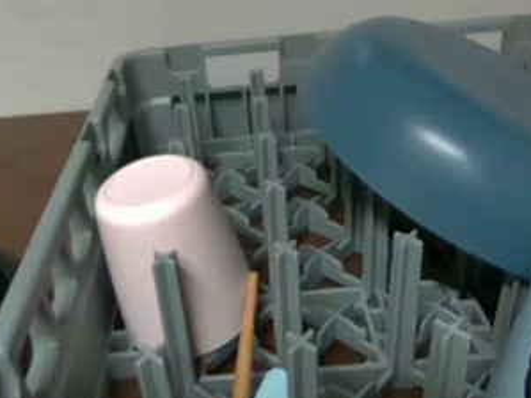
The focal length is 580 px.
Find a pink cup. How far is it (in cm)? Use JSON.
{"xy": [158, 208], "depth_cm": 26.1}
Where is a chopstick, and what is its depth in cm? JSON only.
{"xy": [242, 390], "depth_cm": 24.9}
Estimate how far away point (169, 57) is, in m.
0.473
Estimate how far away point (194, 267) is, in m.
0.270
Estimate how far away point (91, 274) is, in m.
0.299
